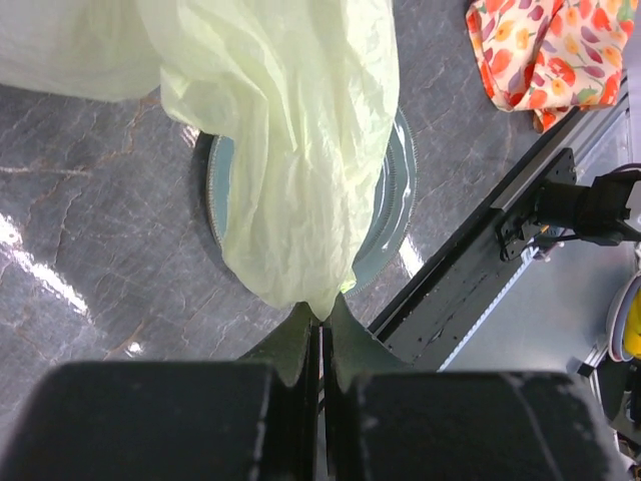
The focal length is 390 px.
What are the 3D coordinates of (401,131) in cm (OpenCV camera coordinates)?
(7.3, -10.8, 38.4)

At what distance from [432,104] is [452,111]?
0.034 m

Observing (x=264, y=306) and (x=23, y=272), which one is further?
(x=264, y=306)

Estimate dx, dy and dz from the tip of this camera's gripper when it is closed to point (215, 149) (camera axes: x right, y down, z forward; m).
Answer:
(-0.078, -0.085, 0.135)

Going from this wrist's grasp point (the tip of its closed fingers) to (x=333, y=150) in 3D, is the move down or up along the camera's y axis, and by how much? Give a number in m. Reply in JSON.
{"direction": "up", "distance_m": 0.049}

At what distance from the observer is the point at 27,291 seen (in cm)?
25.4

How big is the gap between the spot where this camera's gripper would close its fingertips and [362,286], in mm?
251

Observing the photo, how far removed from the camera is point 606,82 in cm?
50.0

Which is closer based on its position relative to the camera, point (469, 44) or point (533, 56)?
point (469, 44)

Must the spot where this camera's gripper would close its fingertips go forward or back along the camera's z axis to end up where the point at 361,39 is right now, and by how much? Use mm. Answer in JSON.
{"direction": "back", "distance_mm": 22}

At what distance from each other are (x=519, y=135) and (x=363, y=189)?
1.583ft

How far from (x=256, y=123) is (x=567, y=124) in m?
0.637

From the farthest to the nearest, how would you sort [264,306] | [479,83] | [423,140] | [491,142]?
1. [491,142]
2. [479,83]
3. [423,140]
4. [264,306]

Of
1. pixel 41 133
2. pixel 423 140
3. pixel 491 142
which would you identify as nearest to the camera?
pixel 41 133

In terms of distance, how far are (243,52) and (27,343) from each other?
25.7 centimetres

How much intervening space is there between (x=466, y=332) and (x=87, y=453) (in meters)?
0.573

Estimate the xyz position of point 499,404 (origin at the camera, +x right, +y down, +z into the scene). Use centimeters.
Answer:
(1.4, 1.3, 3.2)

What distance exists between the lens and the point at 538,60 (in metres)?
0.468

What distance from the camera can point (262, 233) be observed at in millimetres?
135

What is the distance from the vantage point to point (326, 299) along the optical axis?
0.122 m

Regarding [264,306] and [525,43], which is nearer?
[264,306]

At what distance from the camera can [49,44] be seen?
0.231m

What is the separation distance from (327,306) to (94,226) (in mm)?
221

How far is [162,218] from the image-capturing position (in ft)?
0.959

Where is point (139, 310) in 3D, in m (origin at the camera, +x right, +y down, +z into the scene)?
(-0.142, 0.052, 0.297)

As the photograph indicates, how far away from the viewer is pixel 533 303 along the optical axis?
2.129 feet

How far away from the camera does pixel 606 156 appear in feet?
2.251
